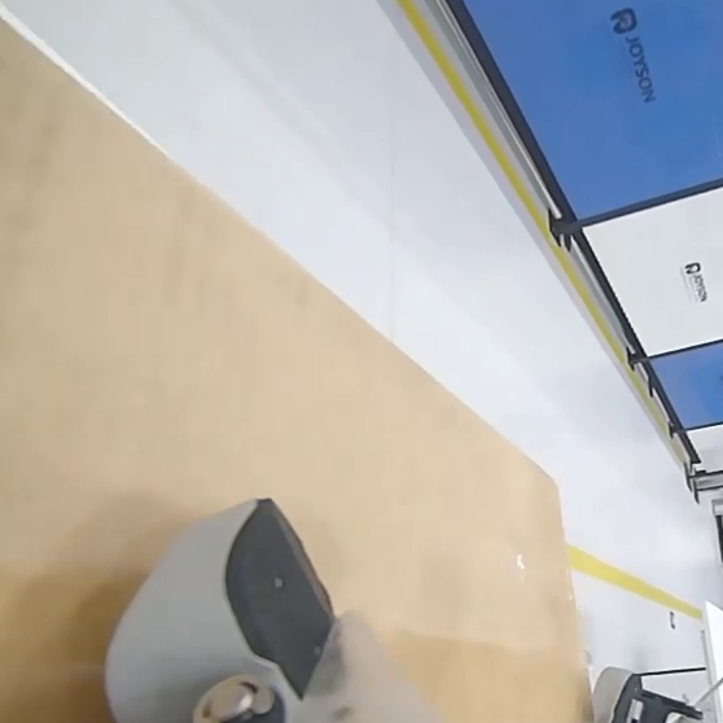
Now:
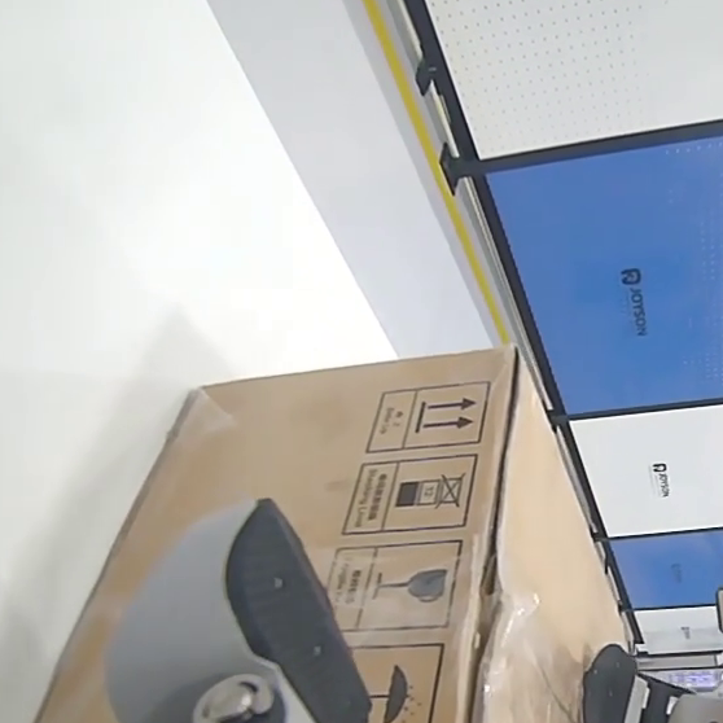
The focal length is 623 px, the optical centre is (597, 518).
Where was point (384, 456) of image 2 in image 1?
out of view
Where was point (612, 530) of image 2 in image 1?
[650, 348]
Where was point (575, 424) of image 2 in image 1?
[590, 230]
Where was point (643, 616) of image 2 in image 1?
[696, 434]
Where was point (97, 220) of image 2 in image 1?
out of view
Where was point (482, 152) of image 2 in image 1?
out of view
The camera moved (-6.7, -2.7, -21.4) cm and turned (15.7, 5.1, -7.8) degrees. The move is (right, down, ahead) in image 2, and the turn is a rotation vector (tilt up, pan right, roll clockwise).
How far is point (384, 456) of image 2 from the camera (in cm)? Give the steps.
In image 1: out of view, so can't triangulate
Estimated depth ≈ 24.5 cm
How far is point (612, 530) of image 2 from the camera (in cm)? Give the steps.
In image 1: (650, 348)
Lens distortion: small
Without the rotation = (650, 348) rotated by (-15.7, -5.1, 7.8) degrees = (604, 527)
Parallax in x = 604 - 612 = -8 px, too small to triangulate
Estimated depth ≈ 442.5 cm
